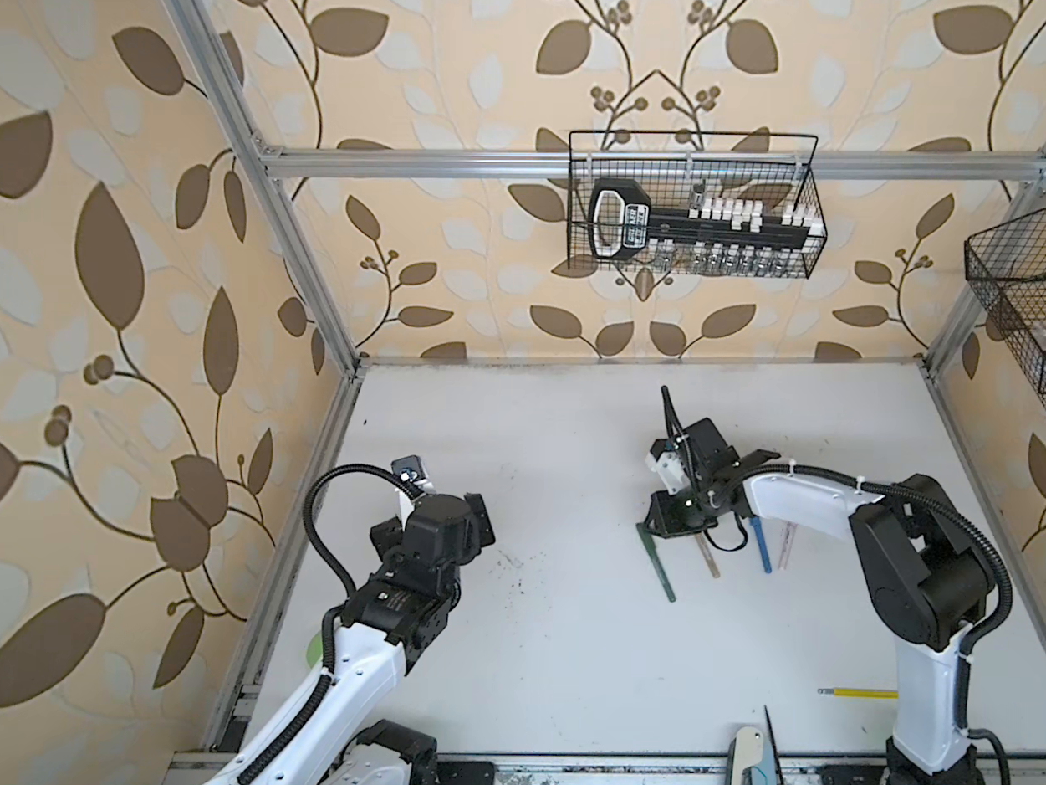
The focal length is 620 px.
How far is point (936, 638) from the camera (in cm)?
53.4
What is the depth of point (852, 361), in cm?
124.5
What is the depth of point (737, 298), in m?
1.145
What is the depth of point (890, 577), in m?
0.527
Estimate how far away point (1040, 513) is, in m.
0.969
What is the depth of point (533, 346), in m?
1.231
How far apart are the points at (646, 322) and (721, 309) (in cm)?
14.3
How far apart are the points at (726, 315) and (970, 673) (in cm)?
75.7
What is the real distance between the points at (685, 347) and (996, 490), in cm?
61.3
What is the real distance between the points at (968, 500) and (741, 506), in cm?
54.2
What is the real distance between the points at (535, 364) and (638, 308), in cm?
23.2
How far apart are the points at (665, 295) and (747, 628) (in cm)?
59.7
